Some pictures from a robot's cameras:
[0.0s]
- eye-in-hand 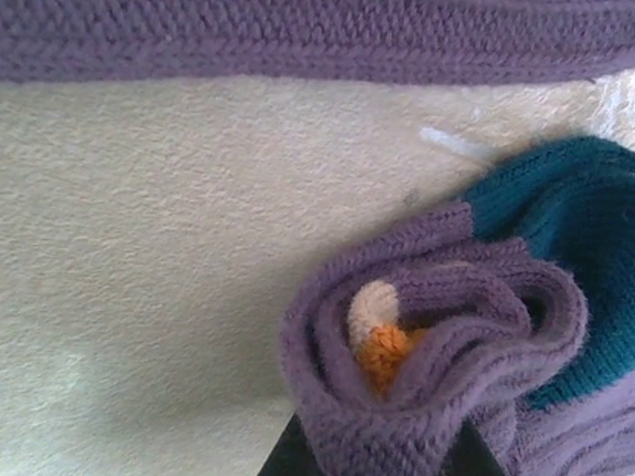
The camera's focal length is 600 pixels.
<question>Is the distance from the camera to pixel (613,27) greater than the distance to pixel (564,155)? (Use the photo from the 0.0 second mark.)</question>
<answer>no</answer>
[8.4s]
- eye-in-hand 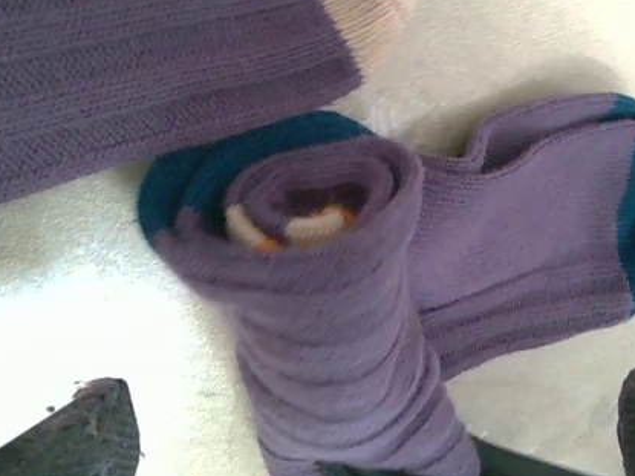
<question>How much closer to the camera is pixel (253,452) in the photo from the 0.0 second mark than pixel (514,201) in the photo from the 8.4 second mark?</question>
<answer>6.7 cm</answer>
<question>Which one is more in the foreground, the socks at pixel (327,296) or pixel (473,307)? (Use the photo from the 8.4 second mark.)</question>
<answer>the socks at pixel (327,296)</answer>
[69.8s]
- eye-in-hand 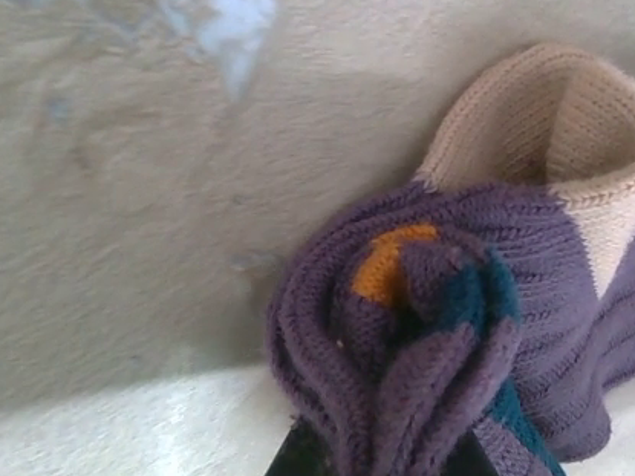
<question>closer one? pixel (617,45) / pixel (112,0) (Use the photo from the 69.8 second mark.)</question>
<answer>pixel (112,0)</answer>
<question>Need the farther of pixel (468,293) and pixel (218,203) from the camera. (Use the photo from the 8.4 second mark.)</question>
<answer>pixel (468,293)</answer>
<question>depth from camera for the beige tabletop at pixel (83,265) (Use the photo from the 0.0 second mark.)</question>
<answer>about 7.8 cm</answer>
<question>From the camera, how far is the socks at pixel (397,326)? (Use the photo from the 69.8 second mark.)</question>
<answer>about 8.4 cm</answer>
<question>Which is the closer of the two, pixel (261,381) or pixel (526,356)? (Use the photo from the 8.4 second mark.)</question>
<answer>pixel (261,381)</answer>
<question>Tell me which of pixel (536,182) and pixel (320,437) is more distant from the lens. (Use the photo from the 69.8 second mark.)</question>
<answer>pixel (536,182)</answer>
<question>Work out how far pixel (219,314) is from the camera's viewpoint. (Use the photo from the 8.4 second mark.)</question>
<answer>about 14.9 cm</answer>
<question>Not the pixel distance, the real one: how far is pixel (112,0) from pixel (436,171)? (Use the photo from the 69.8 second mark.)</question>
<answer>about 5.2 cm</answer>
